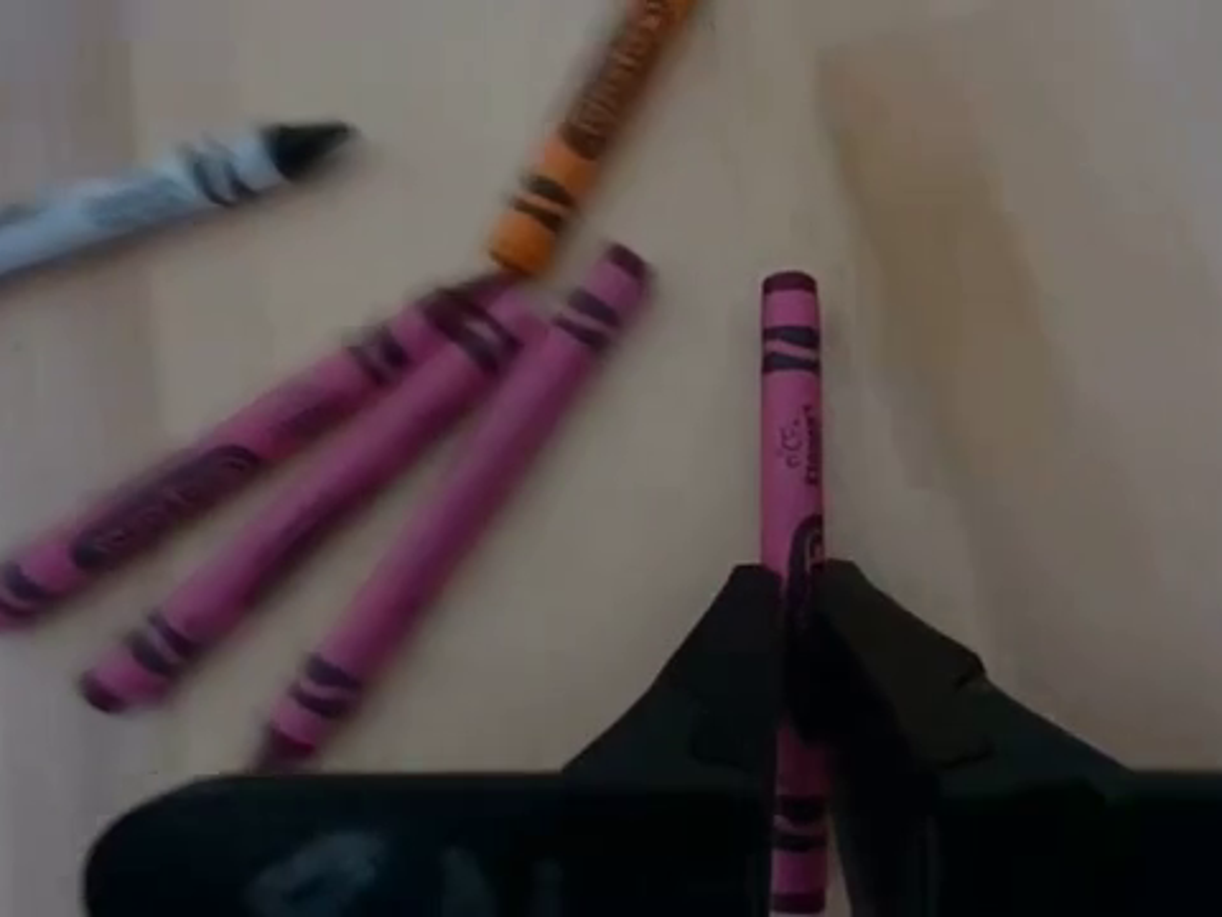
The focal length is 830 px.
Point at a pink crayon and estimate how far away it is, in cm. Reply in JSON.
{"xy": [436, 396], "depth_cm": 11.2}
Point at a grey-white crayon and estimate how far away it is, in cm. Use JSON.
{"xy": [204, 179], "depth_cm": 12.4}
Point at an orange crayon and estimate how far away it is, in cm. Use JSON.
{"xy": [556, 187], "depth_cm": 11.9}
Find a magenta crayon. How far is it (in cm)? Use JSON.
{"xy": [543, 383], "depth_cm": 11.1}
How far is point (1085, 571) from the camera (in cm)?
10.8
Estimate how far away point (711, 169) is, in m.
0.122
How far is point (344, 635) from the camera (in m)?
0.107
